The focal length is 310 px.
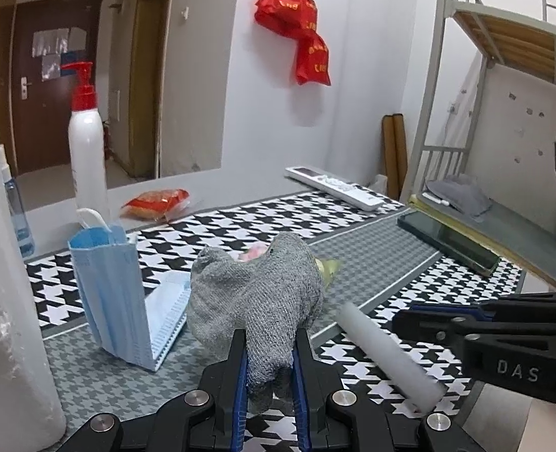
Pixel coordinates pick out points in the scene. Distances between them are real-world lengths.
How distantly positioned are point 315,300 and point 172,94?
193.2cm

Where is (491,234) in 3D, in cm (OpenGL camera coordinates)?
(99.7, -1.3, -120.8)

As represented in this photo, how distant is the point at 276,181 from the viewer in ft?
1.804

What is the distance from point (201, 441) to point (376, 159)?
2449mm

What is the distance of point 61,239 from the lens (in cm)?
30.4

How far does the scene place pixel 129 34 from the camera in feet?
7.206

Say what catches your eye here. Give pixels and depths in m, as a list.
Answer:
- sock [261, 304]: 0.112 m

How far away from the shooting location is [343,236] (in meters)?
0.391

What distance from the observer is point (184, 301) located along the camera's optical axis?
222 mm

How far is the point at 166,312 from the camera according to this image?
211 mm

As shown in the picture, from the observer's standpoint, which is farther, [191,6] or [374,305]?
[191,6]

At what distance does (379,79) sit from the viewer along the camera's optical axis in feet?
6.402

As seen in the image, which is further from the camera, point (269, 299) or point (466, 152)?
point (466, 152)

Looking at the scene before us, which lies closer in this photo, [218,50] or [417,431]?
[417,431]

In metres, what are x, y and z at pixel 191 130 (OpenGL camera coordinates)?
(-0.467, 0.532, -1.616)

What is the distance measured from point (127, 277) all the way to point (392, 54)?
2.377 metres

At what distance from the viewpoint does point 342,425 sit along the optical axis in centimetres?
6.8

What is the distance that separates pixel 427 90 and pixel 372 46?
2.646ft
